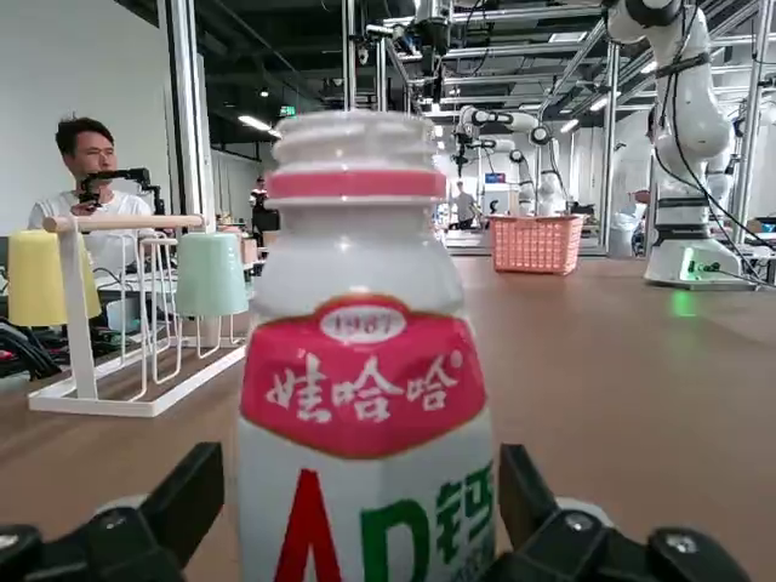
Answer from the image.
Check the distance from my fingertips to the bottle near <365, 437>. 7.5 centimeters.
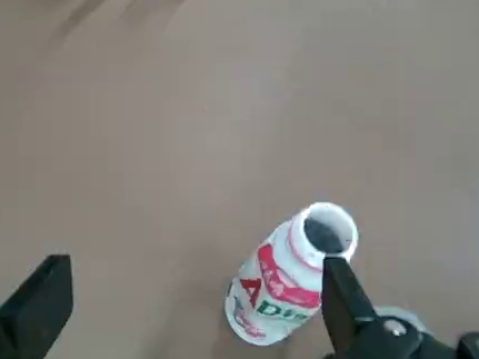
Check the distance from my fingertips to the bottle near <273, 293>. 15.1 centimeters.
